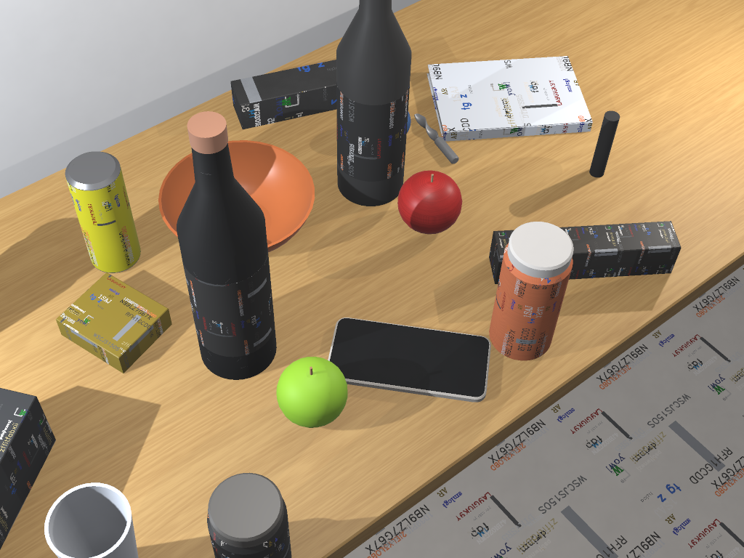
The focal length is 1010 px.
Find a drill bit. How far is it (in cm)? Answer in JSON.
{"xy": [437, 139], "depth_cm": 119.1}
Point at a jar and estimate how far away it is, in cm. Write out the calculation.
Position in the image: (248, 519)
Edge pixels: (207, 515), (287, 515)
Size in the image = 287 - 207 = 80 px
True size ≈ 6.2 cm
Depth = focal length × true size / size in the image = 1010 × 6.2 / 80 = 78.3 cm
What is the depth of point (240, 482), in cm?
79.4
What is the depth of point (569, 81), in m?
1.254
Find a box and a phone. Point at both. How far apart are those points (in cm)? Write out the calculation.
Box: at (114, 322), depth ≈ 99.3 cm
Phone: at (411, 359), depth ≈ 99.6 cm
Difference in the image plane ≈ 29.5 cm
Depth difference = 99.6 - 99.3 = 0.3 cm
Total distance = √(difference in the image plane² + depth difference²) = √(29.5² + 0.3²) = 29.5 cm
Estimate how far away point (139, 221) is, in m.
1.113
